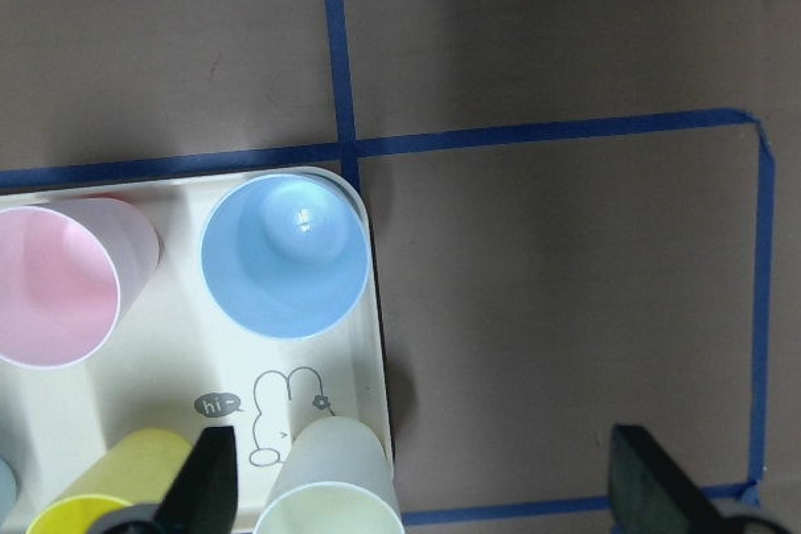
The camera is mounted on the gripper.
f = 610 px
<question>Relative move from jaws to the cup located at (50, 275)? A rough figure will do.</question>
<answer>left: 8 in, up: 0 in, forward: 7 in</answer>
